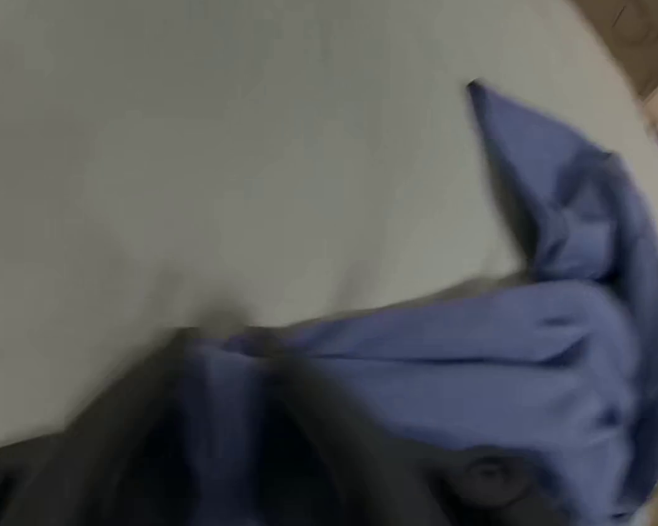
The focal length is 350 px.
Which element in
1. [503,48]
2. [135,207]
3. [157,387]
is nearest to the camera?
[157,387]

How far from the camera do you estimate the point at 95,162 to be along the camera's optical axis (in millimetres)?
103

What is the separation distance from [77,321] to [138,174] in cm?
5.6

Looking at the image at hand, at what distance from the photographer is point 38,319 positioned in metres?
0.085

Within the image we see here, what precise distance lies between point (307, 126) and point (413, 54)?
4.20 inches

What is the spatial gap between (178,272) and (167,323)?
0.018 metres

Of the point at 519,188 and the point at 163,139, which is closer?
the point at 163,139

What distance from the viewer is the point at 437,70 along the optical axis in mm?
199

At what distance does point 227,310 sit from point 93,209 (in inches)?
2.27

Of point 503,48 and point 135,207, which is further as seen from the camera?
point 503,48

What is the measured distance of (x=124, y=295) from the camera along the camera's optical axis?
0.099m

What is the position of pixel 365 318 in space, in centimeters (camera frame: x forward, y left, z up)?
(13.1, -1.4, -2.0)

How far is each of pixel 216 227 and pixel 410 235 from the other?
3.24 inches

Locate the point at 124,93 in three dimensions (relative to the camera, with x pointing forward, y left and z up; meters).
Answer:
(0.113, 0.081, 0.067)

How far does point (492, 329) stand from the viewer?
0.137 m

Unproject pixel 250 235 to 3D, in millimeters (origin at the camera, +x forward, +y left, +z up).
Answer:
(123, 28, 10)

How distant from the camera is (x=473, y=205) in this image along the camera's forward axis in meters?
0.177

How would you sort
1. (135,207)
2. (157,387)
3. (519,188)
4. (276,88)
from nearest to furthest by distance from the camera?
(157,387), (135,207), (276,88), (519,188)

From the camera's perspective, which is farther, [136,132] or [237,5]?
[237,5]

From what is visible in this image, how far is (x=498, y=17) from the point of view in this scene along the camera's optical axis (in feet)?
0.932

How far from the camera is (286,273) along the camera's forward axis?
4.94 inches

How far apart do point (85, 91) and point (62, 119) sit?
0.017 m

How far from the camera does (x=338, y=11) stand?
0.180m
